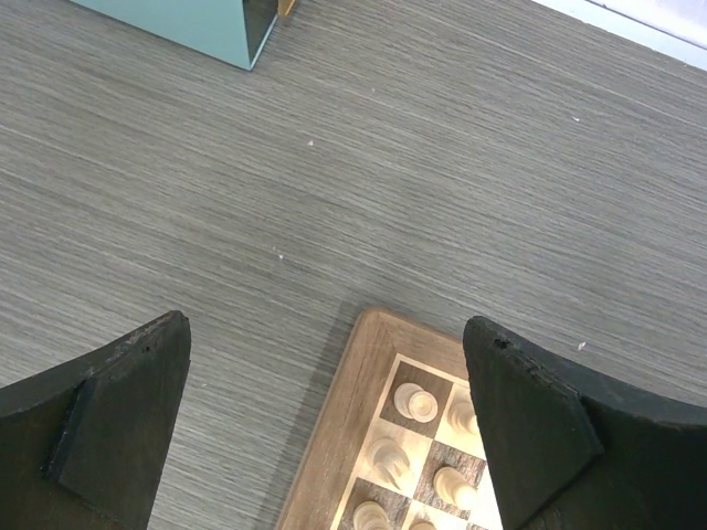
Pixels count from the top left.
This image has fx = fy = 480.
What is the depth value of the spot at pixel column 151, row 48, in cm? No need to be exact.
Estimated at 29 centimetres.
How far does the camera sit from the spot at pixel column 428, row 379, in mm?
The spot at pixel column 428, row 379 sits about 248 millimetres away.
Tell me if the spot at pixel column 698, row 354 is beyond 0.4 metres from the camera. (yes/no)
no
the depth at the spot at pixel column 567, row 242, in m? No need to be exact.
0.30 metres or so.
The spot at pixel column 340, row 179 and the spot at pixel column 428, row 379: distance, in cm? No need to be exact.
I get 13 centimetres.
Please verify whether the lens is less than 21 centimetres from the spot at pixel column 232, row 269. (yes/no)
no
